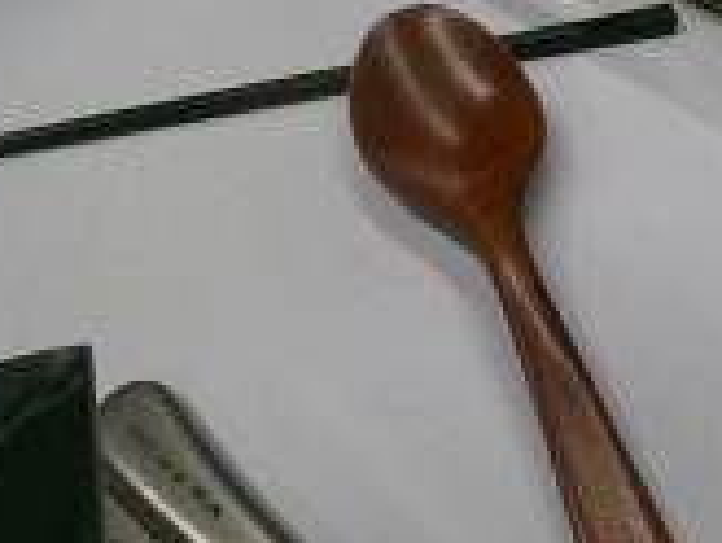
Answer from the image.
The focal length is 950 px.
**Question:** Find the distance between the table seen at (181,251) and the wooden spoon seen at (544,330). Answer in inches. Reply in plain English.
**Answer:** The distance separating the table seen at (181,251) and the wooden spoon seen at (544,330) is roughly 3.4 in.

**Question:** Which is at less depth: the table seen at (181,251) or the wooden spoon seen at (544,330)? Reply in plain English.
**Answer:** Of the table seen at (181,251) and the wooden spoon seen at (544,330), the shallower in depth is the wooden spoon.

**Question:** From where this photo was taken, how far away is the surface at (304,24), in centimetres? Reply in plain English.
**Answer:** In this image, the depth of the surface at (304,24) is roughly 27.2 cm.

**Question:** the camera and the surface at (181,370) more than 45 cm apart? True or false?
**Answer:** false

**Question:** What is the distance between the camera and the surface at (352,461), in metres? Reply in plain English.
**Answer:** The distance from the camera to the surface at (352,461) is 0.166 m.

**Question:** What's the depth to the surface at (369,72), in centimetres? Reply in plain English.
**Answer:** Looking through the camera, the surface at (369,72) is about 21.4 cm away.

